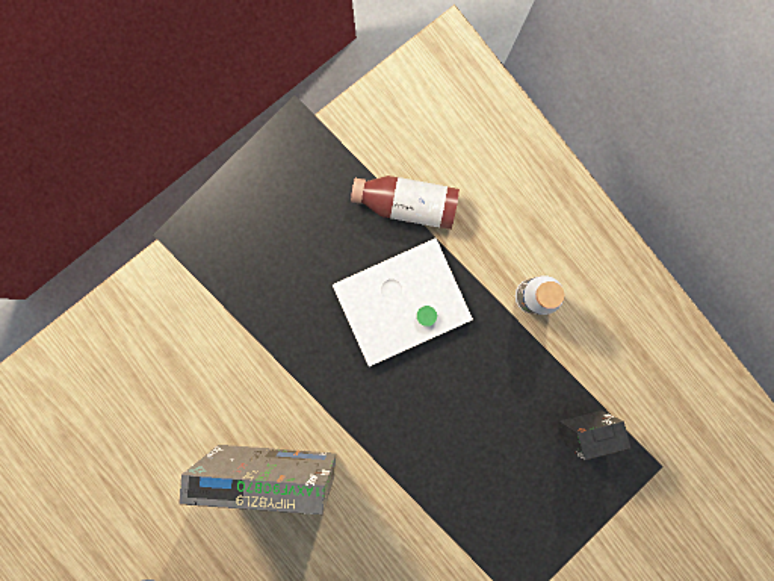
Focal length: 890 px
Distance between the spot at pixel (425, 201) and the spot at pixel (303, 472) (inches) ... 13.7
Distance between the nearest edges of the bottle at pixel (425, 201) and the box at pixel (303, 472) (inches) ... 11.7
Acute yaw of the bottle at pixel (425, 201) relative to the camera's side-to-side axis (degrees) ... 11
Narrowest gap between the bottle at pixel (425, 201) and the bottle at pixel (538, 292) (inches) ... 4.3
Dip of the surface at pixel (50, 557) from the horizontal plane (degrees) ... 0
